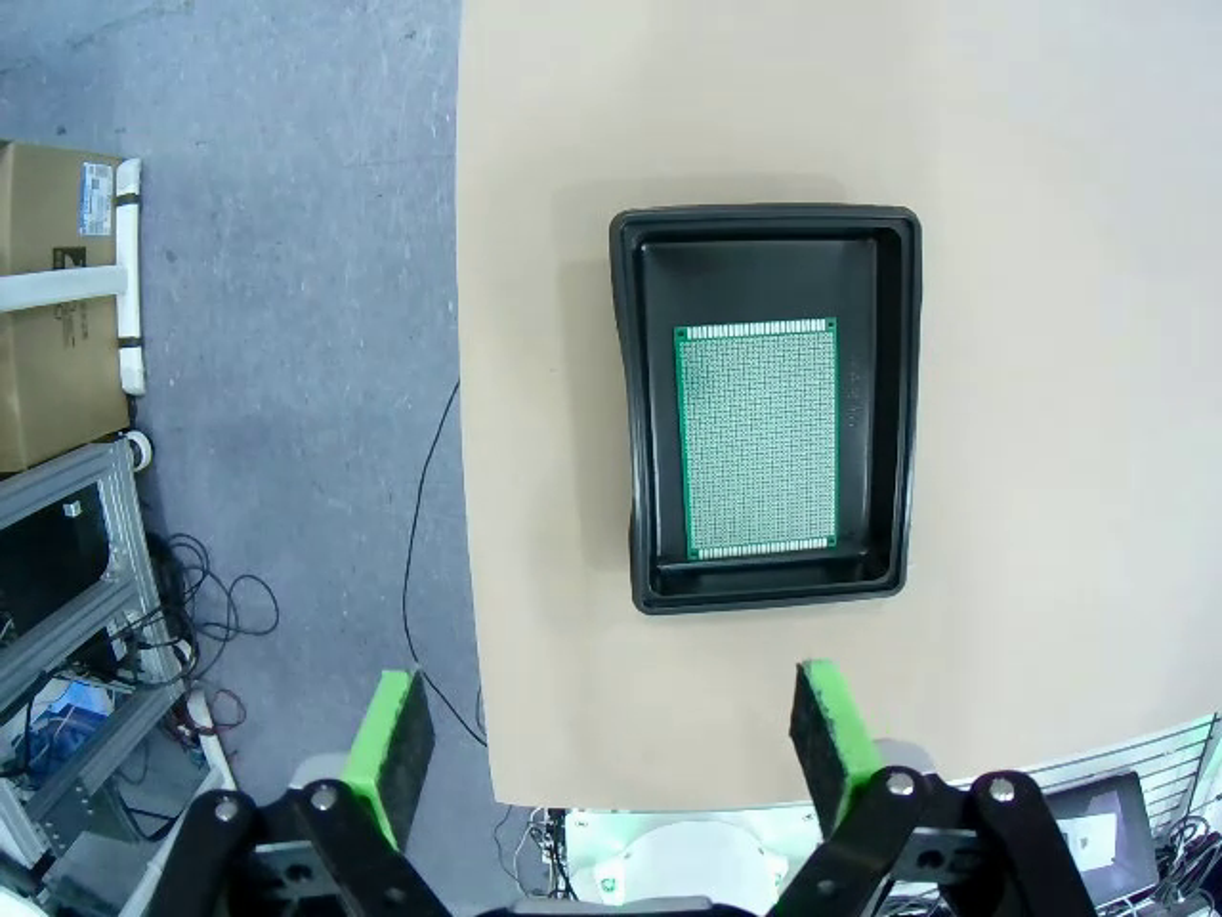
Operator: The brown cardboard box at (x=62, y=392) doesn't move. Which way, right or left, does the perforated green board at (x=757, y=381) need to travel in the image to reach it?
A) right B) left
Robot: B
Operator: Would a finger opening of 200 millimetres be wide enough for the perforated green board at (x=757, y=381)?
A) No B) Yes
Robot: B
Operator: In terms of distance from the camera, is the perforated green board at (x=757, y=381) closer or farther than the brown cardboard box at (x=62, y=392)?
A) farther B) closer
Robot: B
